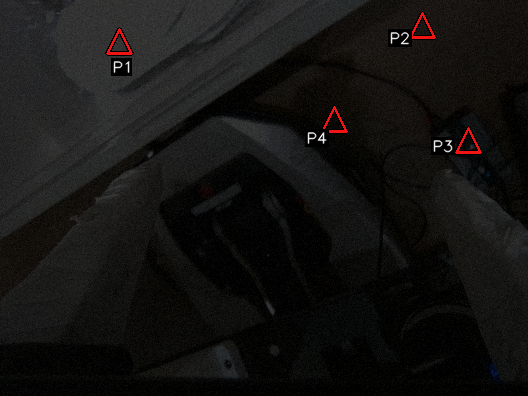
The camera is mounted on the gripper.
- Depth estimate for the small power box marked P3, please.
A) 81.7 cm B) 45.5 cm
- A
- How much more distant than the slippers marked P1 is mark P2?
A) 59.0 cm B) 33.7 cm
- B
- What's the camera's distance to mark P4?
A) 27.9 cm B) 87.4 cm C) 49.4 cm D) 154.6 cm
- B
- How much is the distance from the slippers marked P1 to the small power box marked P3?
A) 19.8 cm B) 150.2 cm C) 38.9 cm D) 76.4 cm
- D
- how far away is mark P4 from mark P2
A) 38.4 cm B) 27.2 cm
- B
